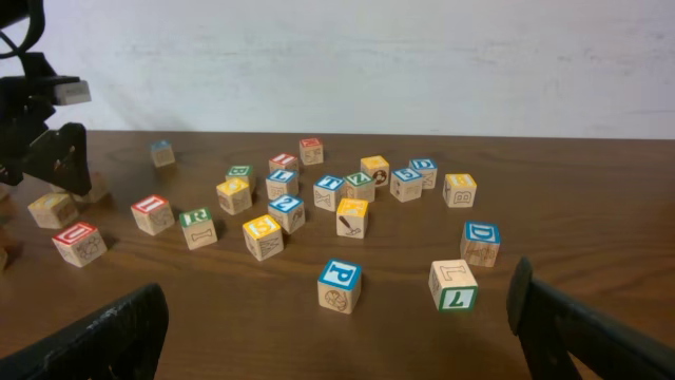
Is the yellow-faced cube at 264,236 too broad to fit between fingers with a 20mm opening? Yes or no? Yes.
If the gripper fingers can only open to 20mm, is the yellow-topped cube at 352,210 too wide to fit between them? Yes or no? Yes.
Using the wrist camera's axes, express the position of the yellow-faced cube at 264,236 relative to the block at 339,283 as left/right, up/down and forward/back distances. I need it in millimeters. Use signs: + is right and down and forward. [-73, -30, 55]
